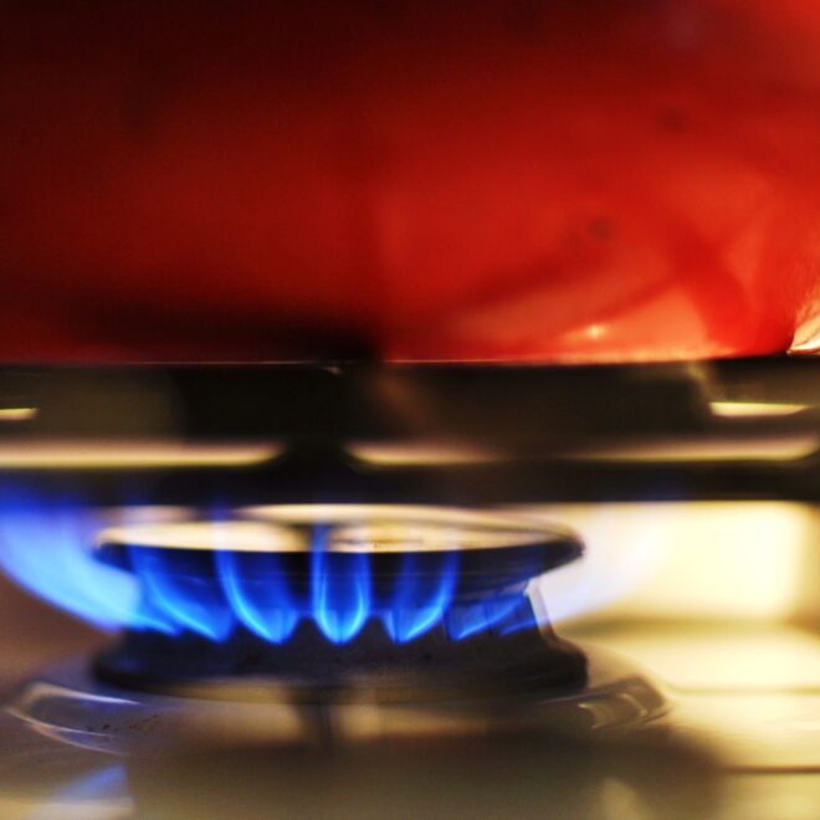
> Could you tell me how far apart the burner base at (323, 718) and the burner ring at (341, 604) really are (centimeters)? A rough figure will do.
roughly 2 cm
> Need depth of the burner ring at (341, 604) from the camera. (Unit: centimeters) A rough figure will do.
roughly 33 cm
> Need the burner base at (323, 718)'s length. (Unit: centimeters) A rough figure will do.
roughly 10 cm
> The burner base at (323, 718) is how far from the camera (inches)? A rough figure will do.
roughly 13 in
